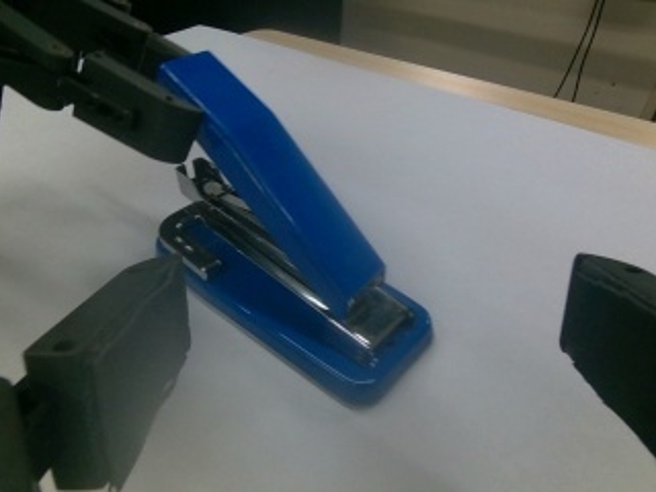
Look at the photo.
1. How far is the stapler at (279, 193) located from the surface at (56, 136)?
roughly 25 centimeters
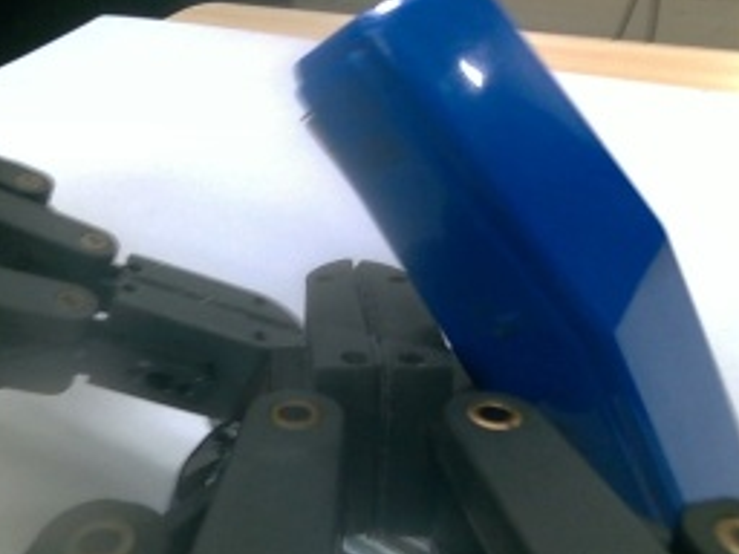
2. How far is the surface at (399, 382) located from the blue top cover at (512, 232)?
roughly 2 centimeters
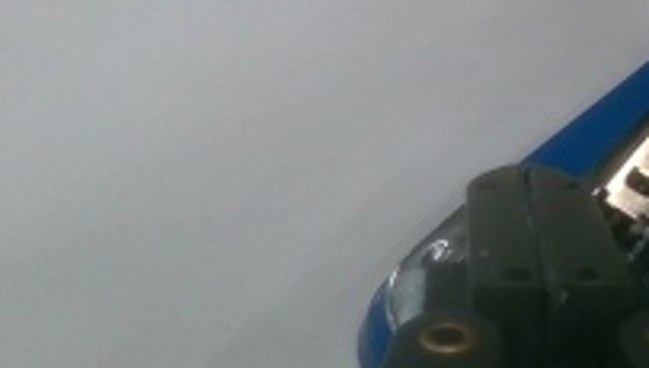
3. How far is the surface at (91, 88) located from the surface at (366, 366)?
roughly 10 centimeters
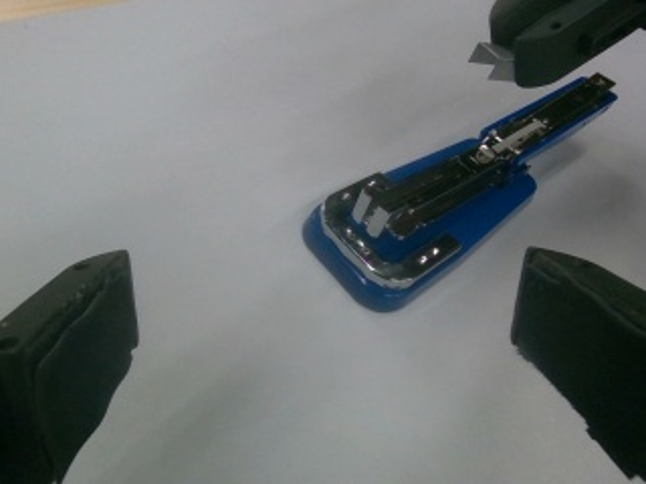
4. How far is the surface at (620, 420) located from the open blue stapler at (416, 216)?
roughly 12 centimeters
